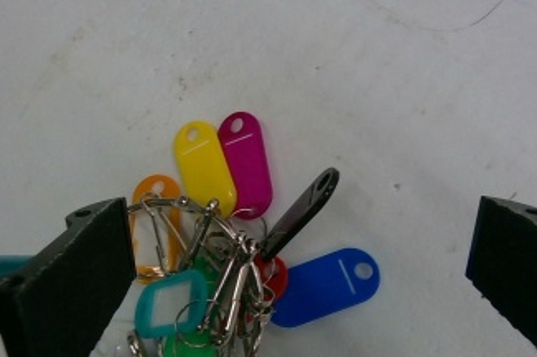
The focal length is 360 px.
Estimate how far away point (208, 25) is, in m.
0.177
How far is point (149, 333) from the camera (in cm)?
13.7
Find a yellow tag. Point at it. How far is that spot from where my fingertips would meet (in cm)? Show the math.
Where the fingertips would meet: pixel (289, 224), depth: about 11.2 cm
Yellow tag: pixel (206, 180), depth: about 15.6 cm
Ahead = object depth - fingertip depth = 15.6 - 11.2 = 4.4 cm
Right of the fingertips: about -3.3 cm
Down from the fingertips: about -1.6 cm
Total distance = sqrt(ahead^2 + right^2 + down^2) = sqrt(4.4^2 + (-3.3)^2 + (-1.6)^2) = 5.7 cm
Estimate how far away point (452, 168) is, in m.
0.149
